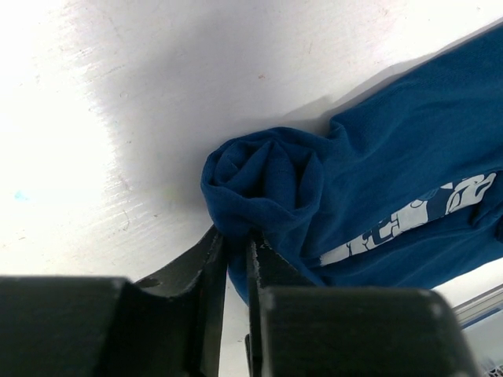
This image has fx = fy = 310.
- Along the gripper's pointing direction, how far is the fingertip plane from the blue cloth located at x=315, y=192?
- 0.6 centimeters.
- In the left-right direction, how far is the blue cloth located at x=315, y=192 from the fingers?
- 3.5 centimeters to the right.
